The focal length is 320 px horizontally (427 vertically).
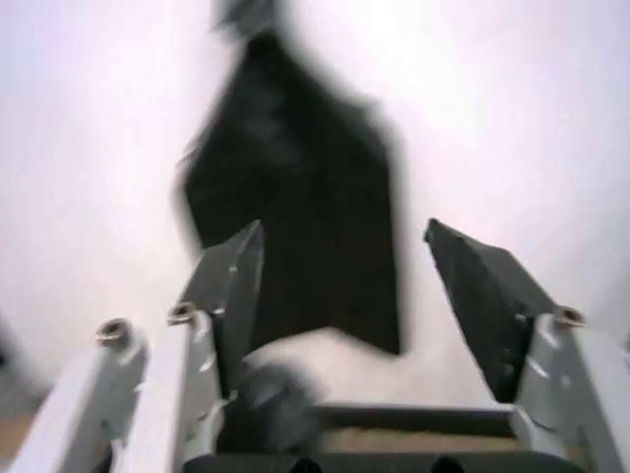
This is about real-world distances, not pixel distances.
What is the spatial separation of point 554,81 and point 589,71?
3.1 cm

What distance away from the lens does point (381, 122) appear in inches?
15.51

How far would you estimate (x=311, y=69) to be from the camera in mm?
371

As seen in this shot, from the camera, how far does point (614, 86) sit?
33.0 cm

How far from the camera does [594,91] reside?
0.335 meters

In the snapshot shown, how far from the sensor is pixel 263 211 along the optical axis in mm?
434

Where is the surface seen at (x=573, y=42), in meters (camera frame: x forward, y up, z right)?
(0.322, 0.151, 0.269)

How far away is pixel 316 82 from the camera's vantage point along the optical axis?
0.363m

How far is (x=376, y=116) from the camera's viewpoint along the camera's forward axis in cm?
39.2

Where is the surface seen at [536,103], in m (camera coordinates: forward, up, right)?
(0.350, 0.113, 0.252)

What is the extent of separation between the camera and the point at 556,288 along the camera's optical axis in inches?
17.25

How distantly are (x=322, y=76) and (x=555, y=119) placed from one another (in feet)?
0.875

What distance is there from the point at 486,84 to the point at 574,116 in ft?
0.329

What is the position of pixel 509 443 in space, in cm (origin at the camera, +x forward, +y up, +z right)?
(56.9, -27.6, 35.8)

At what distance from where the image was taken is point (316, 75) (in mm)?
371
